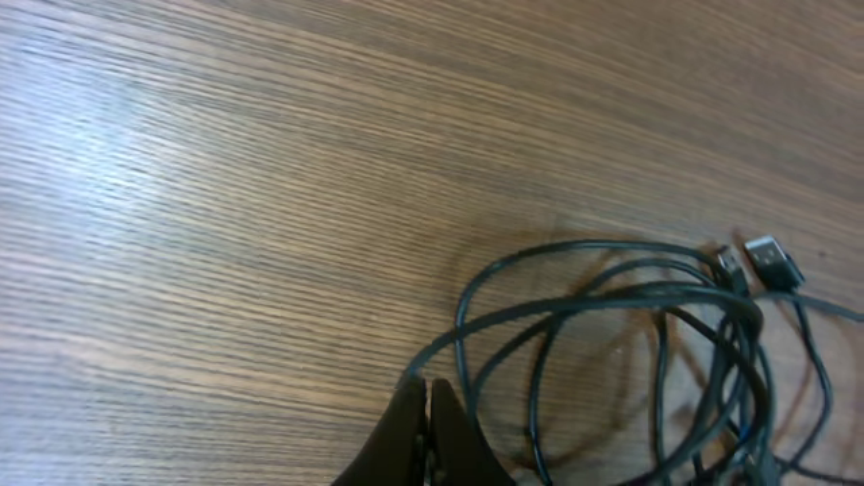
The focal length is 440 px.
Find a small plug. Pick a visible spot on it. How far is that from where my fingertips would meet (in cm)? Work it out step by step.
Where the fingertips would meet: pixel (428, 399), depth ≈ 9.5 cm
Small plug: pixel (775, 267), depth ≈ 21.3 cm
Forward = object depth − fingertip depth = 21.3 − 9.5 = 11.8 cm
Right of the fingertips ≈ 16.9 cm
Down from the fingertips ≈ -2.2 cm
Straight-line distance = √(forward² + right² + down²) = √(11.8² + 16.9² + (-2.2)²) = 20.7 cm
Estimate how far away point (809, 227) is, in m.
0.226
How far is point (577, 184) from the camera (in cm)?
19.1
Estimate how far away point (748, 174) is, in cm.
21.5
